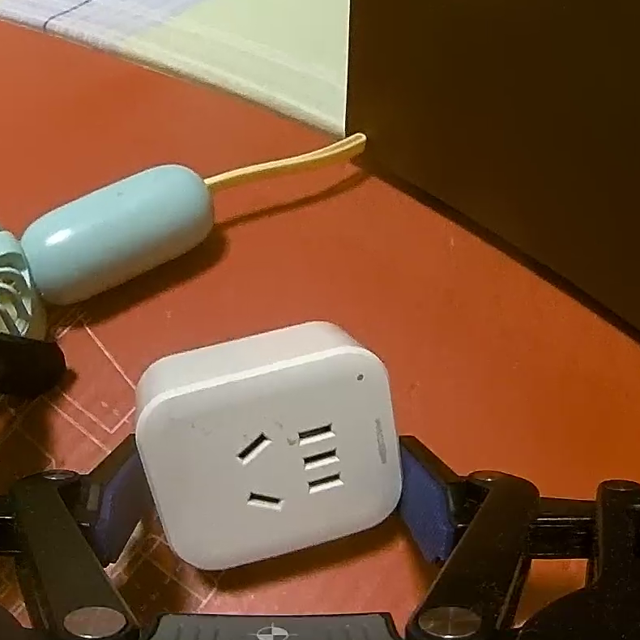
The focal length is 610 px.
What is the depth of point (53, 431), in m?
0.174
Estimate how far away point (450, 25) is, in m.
0.167
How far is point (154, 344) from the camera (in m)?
0.193
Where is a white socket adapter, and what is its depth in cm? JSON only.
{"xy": [273, 438], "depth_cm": 11.4}
